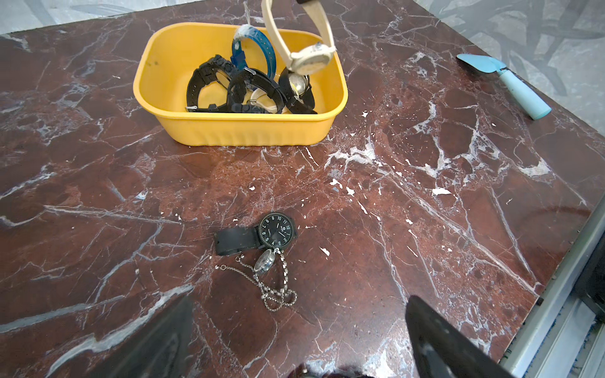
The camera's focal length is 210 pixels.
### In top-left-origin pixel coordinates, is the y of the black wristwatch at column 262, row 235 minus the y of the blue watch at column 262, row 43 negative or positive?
positive

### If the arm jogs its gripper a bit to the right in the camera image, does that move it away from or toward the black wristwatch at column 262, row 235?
away from

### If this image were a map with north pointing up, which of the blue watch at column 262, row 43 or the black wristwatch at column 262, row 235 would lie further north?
the blue watch

